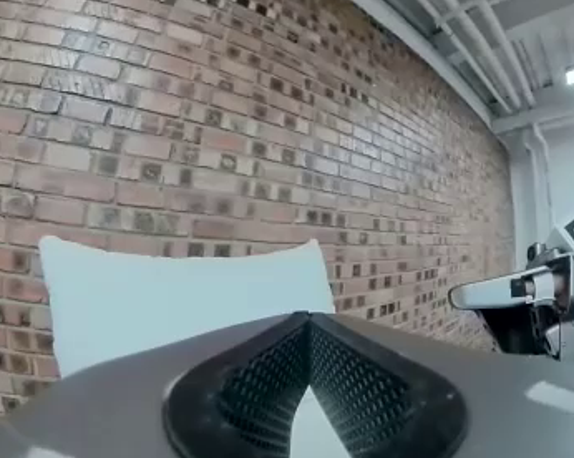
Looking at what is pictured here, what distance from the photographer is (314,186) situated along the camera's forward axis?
0.818m

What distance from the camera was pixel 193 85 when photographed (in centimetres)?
60.3

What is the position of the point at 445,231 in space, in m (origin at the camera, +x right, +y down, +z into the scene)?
(0.926, 0.034, 1.315)

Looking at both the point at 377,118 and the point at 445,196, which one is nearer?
the point at 377,118

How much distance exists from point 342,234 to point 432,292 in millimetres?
749

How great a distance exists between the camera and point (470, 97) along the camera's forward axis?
178.8 centimetres

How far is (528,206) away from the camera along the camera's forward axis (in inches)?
92.95

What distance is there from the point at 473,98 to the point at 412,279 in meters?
2.059

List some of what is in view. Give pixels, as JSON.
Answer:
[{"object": "cushion", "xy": [176, 292]}]

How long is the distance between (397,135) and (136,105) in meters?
1.079

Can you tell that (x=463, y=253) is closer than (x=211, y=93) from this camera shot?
No

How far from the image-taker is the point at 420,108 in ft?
4.045

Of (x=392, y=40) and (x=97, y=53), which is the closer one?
(x=97, y=53)

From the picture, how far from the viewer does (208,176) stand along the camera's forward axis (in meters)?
0.636

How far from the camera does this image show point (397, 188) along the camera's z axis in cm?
106.5

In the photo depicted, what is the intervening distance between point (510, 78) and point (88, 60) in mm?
2883

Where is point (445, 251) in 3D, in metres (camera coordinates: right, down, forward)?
(0.918, 0.151, 1.309)

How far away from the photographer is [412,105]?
118.2 cm
